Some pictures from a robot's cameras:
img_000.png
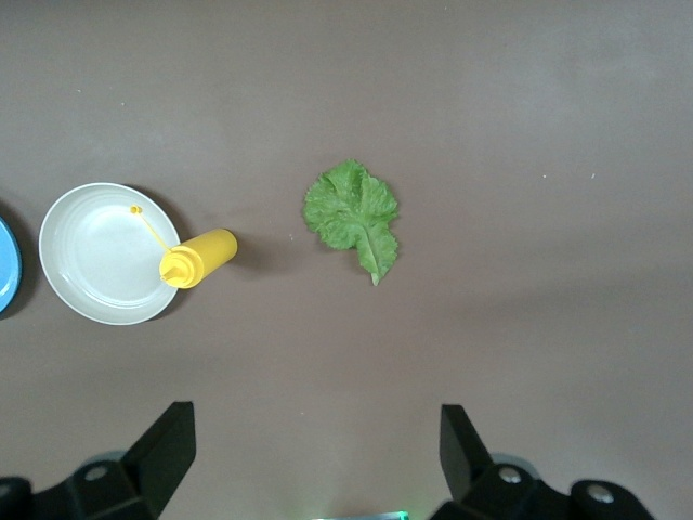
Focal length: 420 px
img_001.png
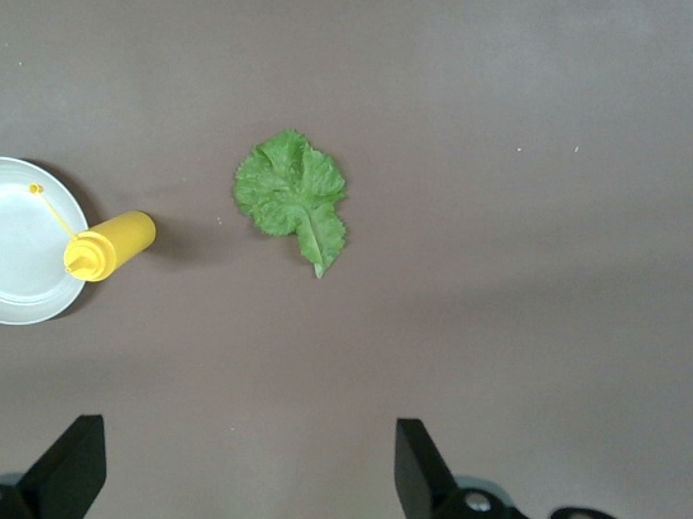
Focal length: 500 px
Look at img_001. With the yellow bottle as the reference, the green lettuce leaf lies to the right in the picture.
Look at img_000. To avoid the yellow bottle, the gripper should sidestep right.
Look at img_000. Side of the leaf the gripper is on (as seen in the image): left
